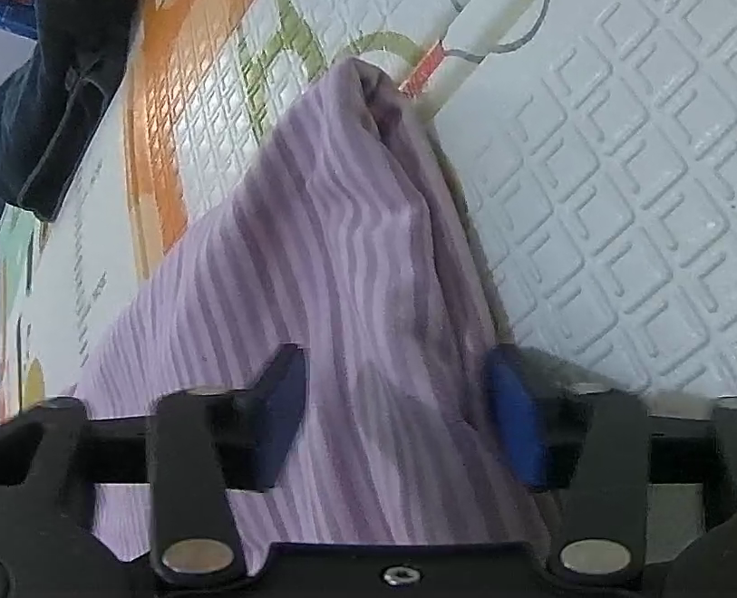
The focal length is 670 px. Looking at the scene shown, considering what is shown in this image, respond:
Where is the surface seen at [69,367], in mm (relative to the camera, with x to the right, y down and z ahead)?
(-227, 57, 480)

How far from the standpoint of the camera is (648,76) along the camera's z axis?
0.14 meters

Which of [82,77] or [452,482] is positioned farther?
[82,77]

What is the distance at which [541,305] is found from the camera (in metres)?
0.16

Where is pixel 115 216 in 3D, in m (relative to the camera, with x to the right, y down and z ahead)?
(-0.170, -0.052, 0.430)

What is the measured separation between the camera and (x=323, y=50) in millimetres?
253

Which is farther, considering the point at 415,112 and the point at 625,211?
the point at 415,112

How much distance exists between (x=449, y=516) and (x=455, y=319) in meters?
0.05

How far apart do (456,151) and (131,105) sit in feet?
1.08

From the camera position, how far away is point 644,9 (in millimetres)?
143

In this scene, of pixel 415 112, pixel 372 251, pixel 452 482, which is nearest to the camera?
pixel 452 482

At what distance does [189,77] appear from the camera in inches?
14.22

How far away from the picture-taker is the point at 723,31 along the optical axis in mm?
126

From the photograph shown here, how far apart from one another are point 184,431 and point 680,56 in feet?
0.42

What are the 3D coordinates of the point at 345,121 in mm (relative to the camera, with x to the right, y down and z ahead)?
(-6, -49, 182)

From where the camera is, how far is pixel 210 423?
8.9 centimetres

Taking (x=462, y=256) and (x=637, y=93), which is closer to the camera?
(x=637, y=93)

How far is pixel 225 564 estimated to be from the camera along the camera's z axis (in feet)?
0.19

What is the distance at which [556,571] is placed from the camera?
0.06 metres

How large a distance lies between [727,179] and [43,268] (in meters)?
0.61

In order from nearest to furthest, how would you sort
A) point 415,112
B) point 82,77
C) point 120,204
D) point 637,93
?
point 637,93
point 415,112
point 120,204
point 82,77

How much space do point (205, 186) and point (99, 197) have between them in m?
0.19

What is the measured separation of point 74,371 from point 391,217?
0.37 metres
